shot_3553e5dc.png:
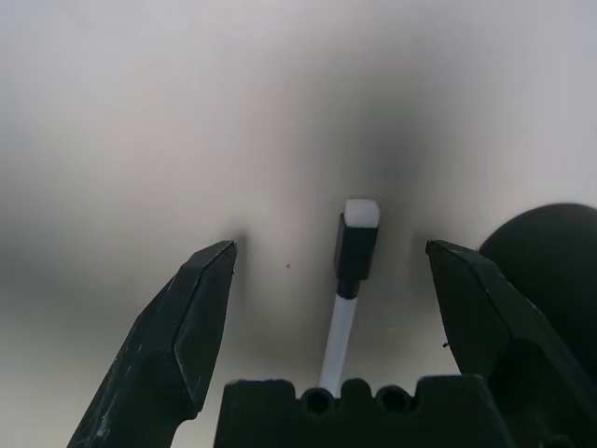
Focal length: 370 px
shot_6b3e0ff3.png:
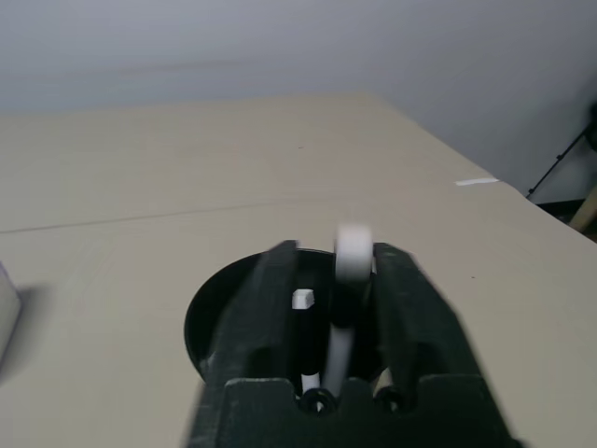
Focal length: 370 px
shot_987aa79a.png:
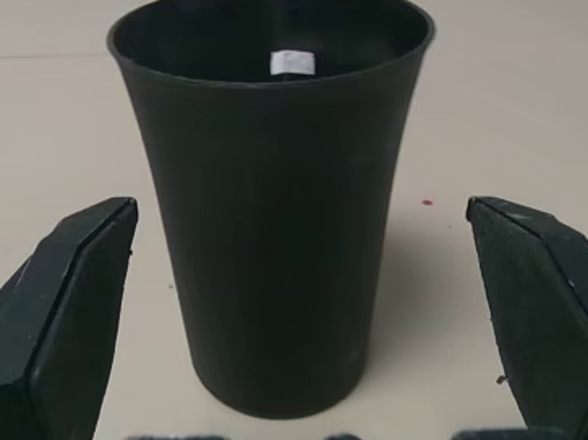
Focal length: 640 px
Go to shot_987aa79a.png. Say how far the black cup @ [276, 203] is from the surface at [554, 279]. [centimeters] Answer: 6.7 centimeters
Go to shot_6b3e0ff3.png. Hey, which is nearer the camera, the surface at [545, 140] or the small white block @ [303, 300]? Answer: the small white block @ [303, 300]
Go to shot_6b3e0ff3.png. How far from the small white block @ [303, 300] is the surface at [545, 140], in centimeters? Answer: 159.1 centimeters
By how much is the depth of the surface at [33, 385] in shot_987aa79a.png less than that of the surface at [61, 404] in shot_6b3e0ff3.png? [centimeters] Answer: 15.8 centimeters
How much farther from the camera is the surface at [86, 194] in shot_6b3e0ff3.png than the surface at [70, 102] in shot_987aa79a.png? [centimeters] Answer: 10.0 centimeters
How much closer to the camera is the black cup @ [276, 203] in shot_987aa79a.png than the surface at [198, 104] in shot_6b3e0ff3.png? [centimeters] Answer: 76.4 centimeters
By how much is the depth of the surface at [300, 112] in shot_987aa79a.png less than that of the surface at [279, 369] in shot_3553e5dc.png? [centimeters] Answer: 4.8 centimeters
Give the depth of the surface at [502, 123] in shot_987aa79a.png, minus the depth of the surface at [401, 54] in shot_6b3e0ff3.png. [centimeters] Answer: -70.6 centimeters
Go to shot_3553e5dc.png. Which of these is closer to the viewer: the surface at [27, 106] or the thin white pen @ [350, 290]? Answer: the surface at [27, 106]
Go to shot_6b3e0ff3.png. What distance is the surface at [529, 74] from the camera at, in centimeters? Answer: 121.6 centimeters
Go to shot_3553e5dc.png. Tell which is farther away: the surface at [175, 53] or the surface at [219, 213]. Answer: the surface at [219, 213]
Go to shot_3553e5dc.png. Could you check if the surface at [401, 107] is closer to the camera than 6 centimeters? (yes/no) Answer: no
